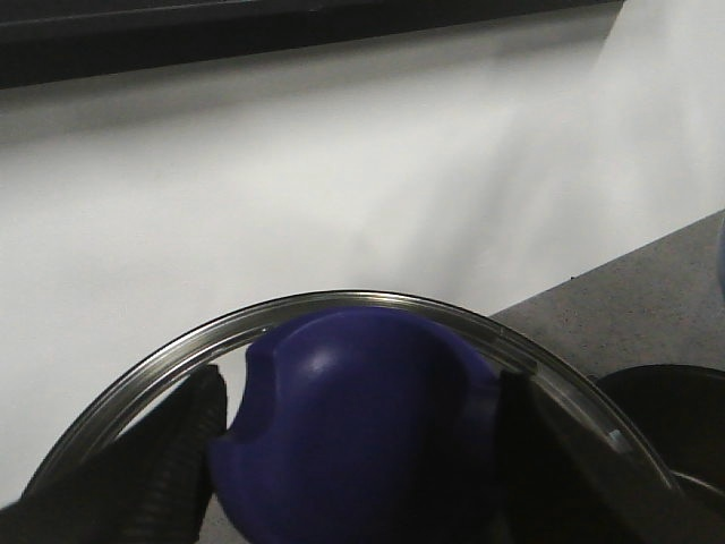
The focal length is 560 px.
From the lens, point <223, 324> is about 19 centimeters away.
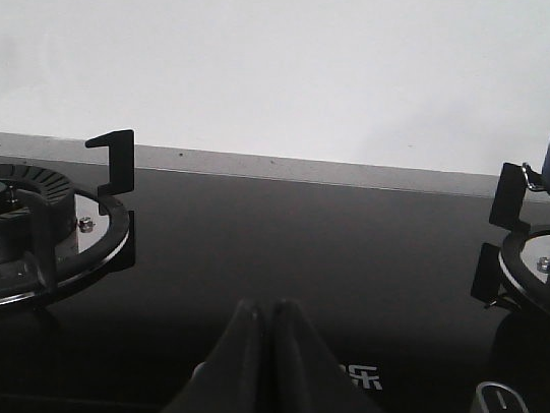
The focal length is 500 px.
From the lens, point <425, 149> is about 57 centimeters away.
